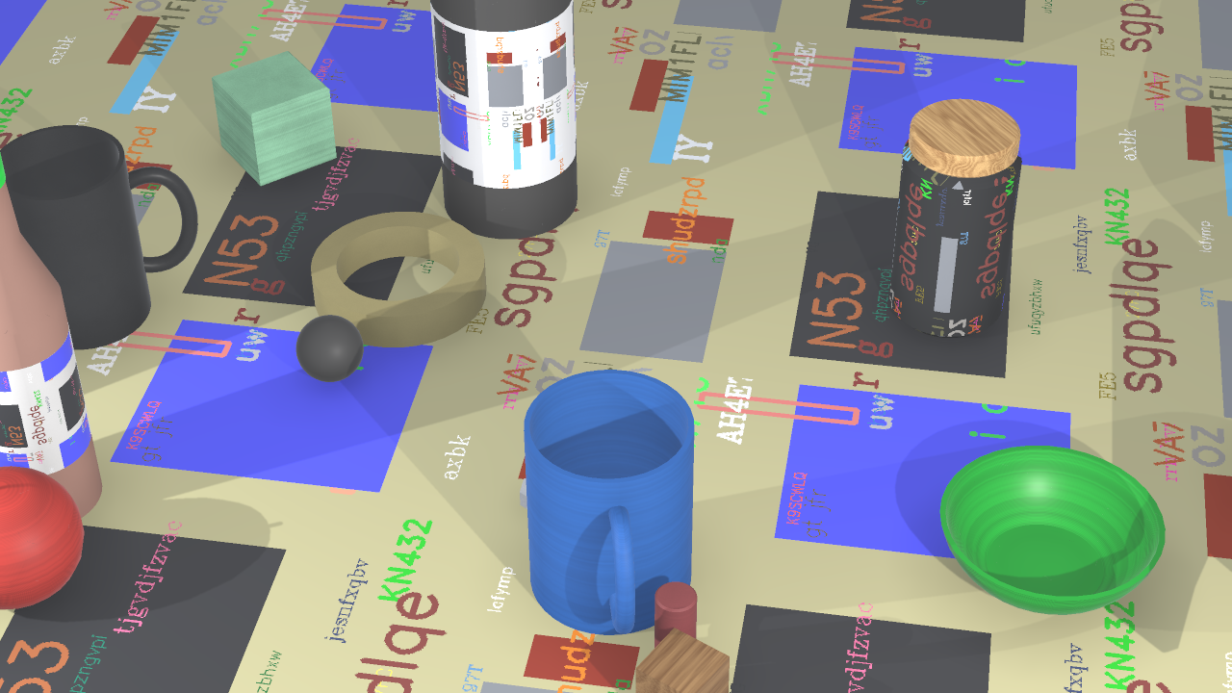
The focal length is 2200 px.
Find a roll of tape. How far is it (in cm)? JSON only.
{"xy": [400, 242], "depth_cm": 140.0}
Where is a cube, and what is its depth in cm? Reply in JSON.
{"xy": [274, 117], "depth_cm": 144.2}
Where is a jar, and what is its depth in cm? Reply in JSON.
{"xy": [955, 218], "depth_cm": 127.6}
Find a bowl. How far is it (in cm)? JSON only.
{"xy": [1051, 528], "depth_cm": 120.6}
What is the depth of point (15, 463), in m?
1.184
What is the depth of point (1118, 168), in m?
1.477
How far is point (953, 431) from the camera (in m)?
1.274
